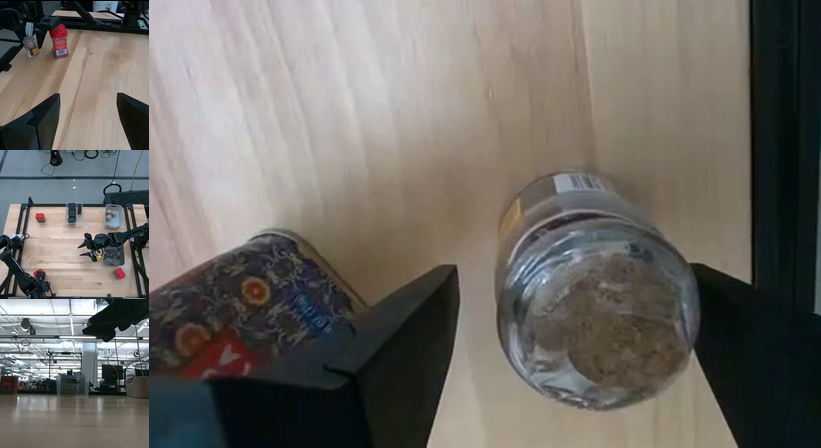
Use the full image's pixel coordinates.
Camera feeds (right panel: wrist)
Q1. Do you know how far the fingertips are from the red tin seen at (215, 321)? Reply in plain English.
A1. Measured from the fingertips, the red tin seen at (215, 321) is 7.8 cm away.

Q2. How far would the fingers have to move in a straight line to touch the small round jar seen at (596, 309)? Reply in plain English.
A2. The small round jar seen at (596, 309) sits 2.8 cm from the gripper's fingertips.

